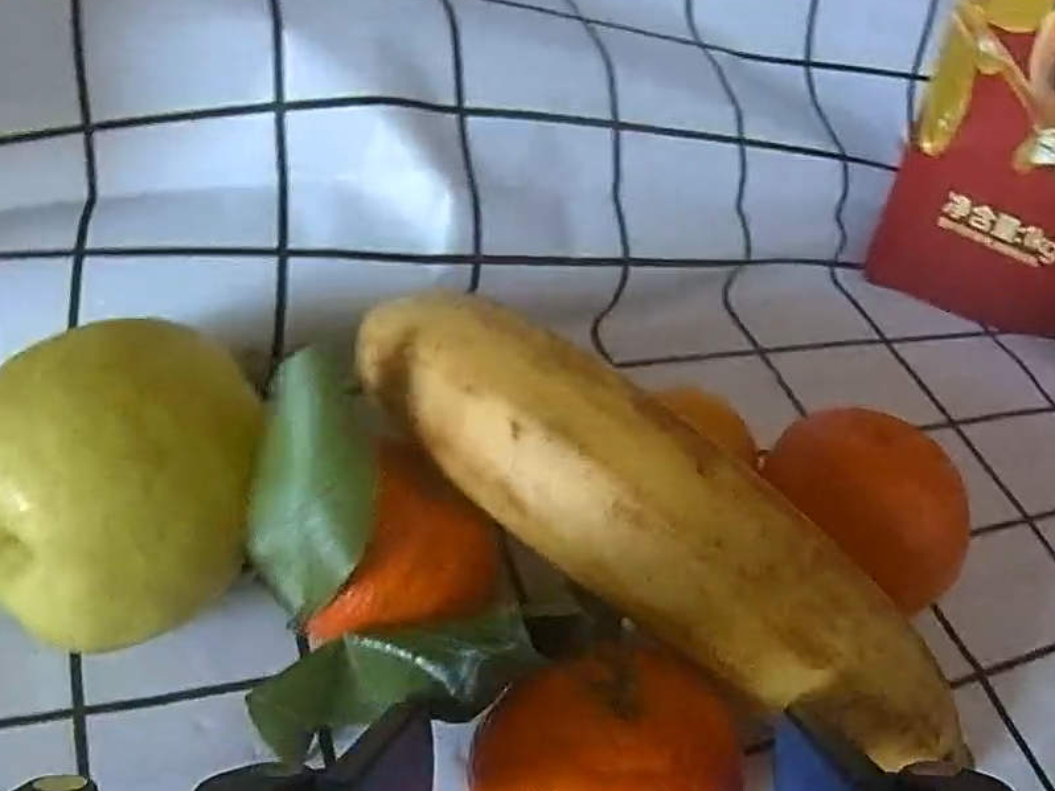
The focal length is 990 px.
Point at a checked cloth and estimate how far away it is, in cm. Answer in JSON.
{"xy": [61, 49], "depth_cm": 19.0}
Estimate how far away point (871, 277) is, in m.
0.322
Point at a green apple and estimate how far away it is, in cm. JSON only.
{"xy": [103, 483], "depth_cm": 14.7}
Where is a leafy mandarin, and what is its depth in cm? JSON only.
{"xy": [411, 565], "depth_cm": 16.6}
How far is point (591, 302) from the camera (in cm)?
26.2
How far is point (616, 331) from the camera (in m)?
0.272
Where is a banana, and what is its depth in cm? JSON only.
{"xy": [659, 537], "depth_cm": 15.4}
